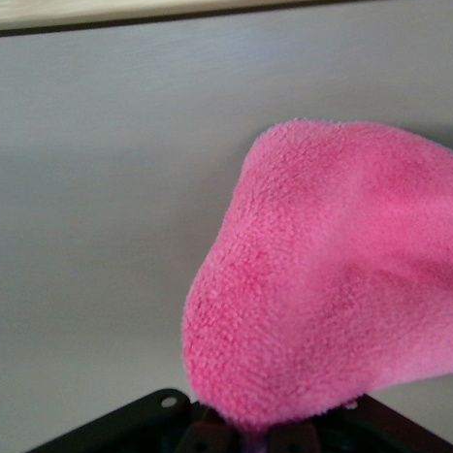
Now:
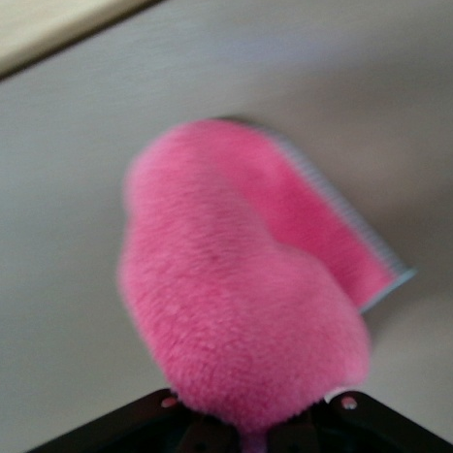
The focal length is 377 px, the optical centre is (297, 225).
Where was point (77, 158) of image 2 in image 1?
[90, 122]
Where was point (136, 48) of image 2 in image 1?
[177, 46]
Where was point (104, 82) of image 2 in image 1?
[138, 66]
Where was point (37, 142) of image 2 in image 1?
[58, 96]
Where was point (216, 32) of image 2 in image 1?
[251, 57]
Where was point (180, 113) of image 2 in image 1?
[198, 113]
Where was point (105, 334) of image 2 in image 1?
[58, 288]
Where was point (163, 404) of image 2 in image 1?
on the gripper
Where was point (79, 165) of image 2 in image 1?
[89, 128]
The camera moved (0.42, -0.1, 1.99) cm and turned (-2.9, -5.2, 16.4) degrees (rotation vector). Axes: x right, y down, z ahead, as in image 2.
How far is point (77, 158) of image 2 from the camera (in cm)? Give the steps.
Same point in image 1: (90, 122)
Lens distortion: small
Corrected for the turn = (90, 122) rotated by (2.9, 5.2, -16.4) degrees = (108, 163)
Disparity in x = 108 − 77 = 31 px
Pixels from centre = 108 − 297 = -189 px
Depth = (focal length × move right − pixels from centre × move ahead) ÷ disparity = (377 × 0.42 − (-189) × 1.99) ÷ 31 = (158.34 − (-376.11)) ÷ 31 = 534.45 ÷ 31 = 17.2 cm
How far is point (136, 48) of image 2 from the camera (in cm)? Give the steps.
Same point in image 1: (177, 46)
Lens distortion: small
Corrected for the turn = (177, 46) rotated by (2.9, 5.2, -16.4) degrees = (164, 65)
Disparity in x = 164 − 136 = 28 px
Pixels from centre = 164 − 297 = -133 px
Depth = (focal length × move right − pixels from centre × move ahead) ÷ disparity = (377 × 0.42 − (-133) × 1.99) ÷ 28 = (158.34 − (-264.67)) ÷ 28 = 423.01 ÷ 28 = 15.1 cm
